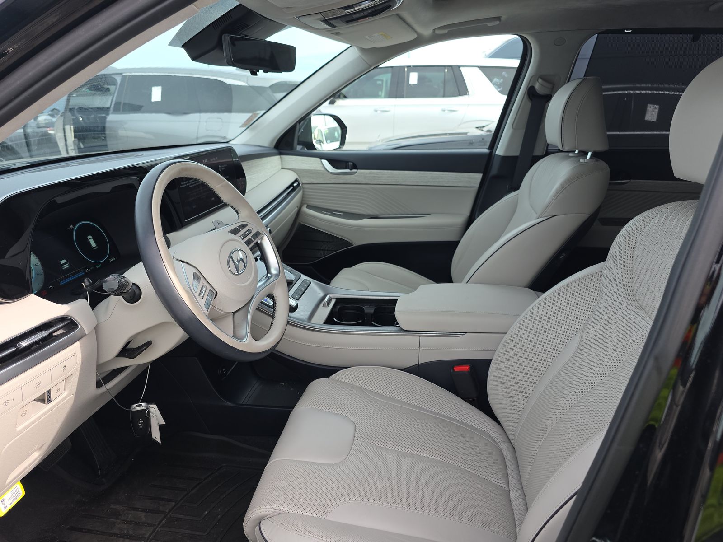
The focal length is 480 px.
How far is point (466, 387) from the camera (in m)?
1.093
